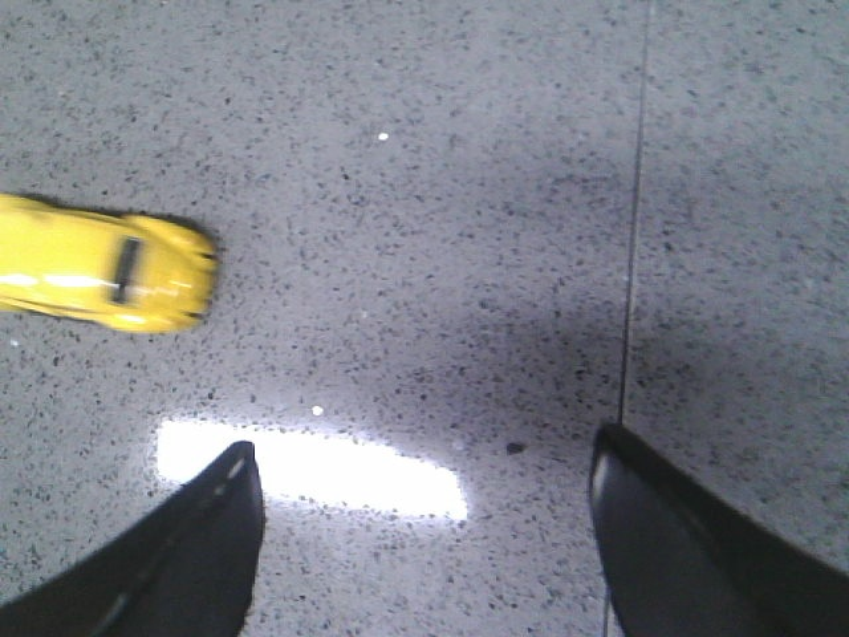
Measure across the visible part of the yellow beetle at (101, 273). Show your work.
Physical size ~ 4.3 cm
Endpoints: (94, 320), (110, 216)
Size in the image = sqrt((110 - 94)**2 + (320 - 216)**2) = 105 px
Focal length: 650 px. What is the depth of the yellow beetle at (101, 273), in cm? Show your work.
Depth = focal length * physical size / size in the image = 650 * 4.3 / 105 = 26.6 cm
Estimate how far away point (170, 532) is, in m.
0.083
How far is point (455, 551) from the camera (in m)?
0.259
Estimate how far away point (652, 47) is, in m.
0.269
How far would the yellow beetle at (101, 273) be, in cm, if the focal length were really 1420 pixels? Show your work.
Depth = focal length * physical size / size in the image = 1420 * 4.3 / 105 = 58.2 cm
